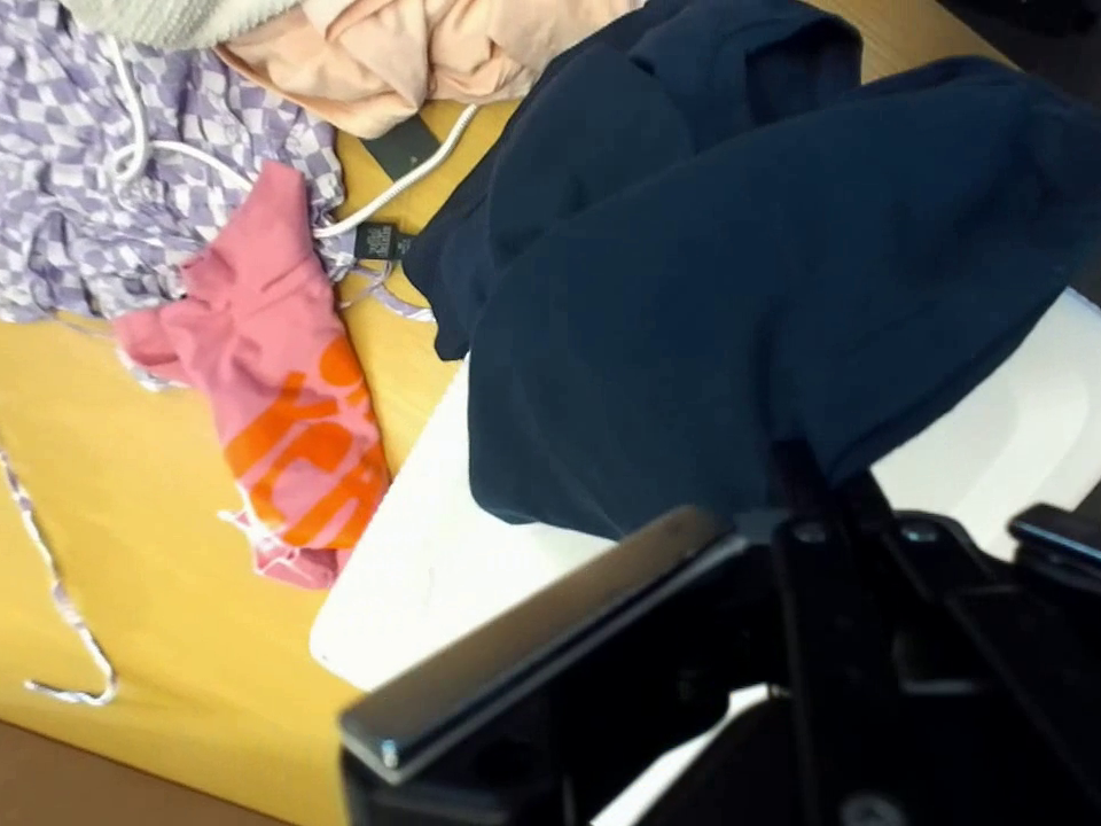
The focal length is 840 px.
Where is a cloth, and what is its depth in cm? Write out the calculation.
Location: (247, 340)
Endpoints: (206, 246), (312, 586)
Apparent size = sqrt((312 - 206)^2 + (586 - 246)^2) = 356 px
Real size ≈ 22.9 cm
Distance from the camera = focal length * real size / apparent size = 840 * 22.9 / 356 = 54.0 cm
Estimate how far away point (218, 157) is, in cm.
51.7
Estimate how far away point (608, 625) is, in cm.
10.5
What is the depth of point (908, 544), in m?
0.127
